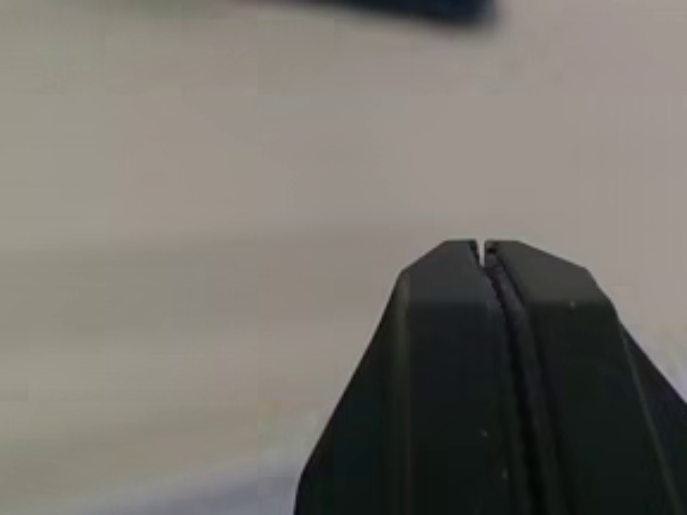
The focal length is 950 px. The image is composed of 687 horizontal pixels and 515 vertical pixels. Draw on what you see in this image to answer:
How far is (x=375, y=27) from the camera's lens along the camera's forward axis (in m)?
0.23

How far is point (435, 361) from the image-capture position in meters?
0.07

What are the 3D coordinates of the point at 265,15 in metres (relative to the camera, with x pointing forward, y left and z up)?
(0.225, 0.019, 0.058)

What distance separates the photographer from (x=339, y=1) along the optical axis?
0.744 feet

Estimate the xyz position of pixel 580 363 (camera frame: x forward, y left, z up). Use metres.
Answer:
(0.070, -0.018, -0.008)

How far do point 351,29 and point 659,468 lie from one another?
0.596ft

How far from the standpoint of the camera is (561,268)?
84 mm

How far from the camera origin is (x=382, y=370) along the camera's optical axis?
73 mm

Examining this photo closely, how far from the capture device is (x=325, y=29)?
8.96 inches

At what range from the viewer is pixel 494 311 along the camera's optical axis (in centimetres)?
7.6

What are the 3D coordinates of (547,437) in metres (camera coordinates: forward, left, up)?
(0.065, -0.014, -0.012)

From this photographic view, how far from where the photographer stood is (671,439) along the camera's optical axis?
66 millimetres

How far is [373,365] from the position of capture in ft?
0.24
